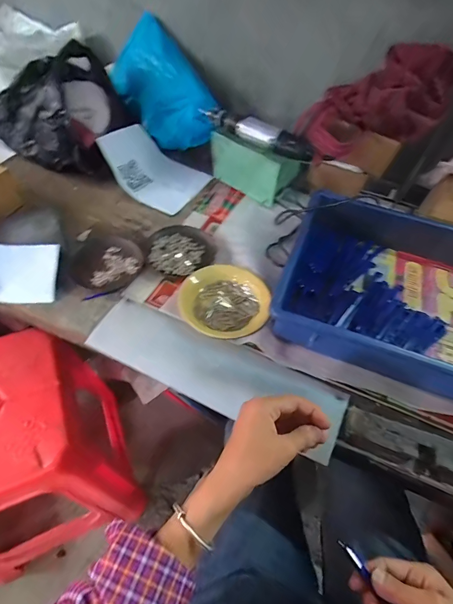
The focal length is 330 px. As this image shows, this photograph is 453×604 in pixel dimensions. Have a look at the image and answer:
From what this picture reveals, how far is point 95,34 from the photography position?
0.791 metres

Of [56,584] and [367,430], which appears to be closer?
[367,430]

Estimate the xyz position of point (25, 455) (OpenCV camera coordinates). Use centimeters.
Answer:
(-30.7, 23.4, 51.1)

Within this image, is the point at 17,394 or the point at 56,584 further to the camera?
the point at 56,584

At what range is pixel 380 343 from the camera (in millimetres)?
399

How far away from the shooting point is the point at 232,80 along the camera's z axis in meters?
0.759

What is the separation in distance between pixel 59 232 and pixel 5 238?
3.06 inches

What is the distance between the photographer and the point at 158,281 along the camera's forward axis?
1.710 feet

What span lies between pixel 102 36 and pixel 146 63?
252 mm

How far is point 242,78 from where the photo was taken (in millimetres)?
737

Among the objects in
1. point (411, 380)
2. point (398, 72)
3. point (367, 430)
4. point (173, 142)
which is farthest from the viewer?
point (173, 142)

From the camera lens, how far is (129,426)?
0.914 m

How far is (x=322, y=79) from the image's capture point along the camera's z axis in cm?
79.8

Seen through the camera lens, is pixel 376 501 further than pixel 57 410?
No

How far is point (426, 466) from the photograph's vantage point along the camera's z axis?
0.391m

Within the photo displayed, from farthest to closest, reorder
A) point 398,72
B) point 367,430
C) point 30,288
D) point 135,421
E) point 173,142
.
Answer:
point 135,421, point 173,142, point 398,72, point 30,288, point 367,430

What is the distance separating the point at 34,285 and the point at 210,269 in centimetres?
25.7

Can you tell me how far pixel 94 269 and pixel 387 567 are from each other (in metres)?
0.512

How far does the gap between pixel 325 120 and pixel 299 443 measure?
52.7cm

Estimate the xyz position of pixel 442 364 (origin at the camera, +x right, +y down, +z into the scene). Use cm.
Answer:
(24.8, 7.3, 38.6)

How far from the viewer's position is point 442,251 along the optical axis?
1.810 feet

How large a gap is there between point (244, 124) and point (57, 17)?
0.606m

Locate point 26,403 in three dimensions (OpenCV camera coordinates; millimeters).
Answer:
(-334, 169, 558)
